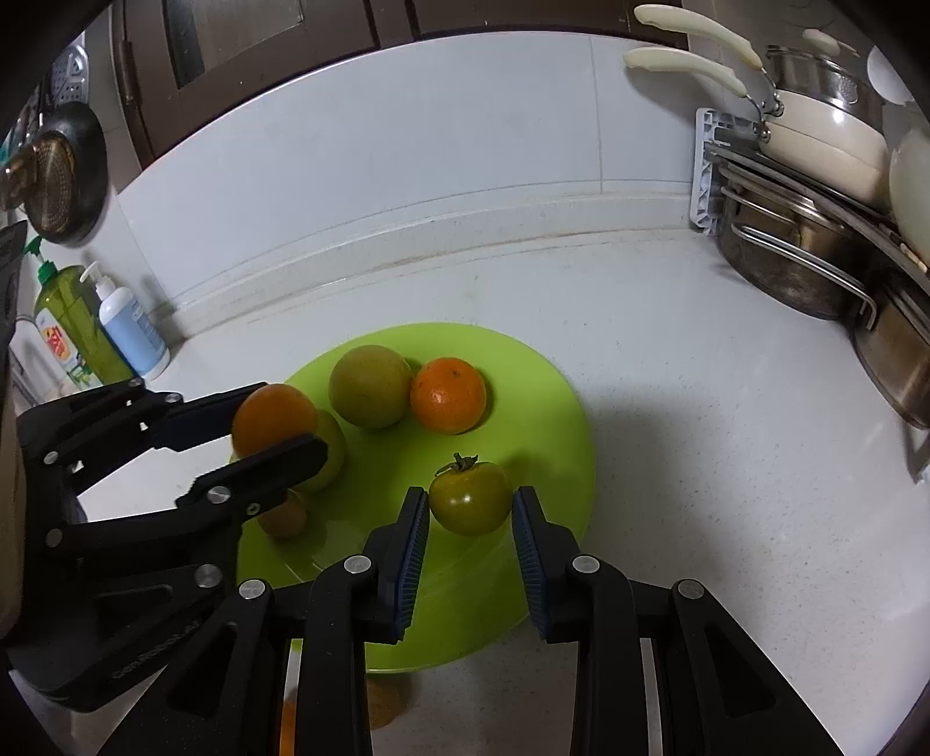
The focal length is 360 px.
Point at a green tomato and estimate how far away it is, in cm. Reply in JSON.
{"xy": [469, 494], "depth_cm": 11.3}
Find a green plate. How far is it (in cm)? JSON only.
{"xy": [534, 429], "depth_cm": 18.4}
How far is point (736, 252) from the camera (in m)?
0.271
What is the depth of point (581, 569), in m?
0.074
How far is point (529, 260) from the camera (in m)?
0.336
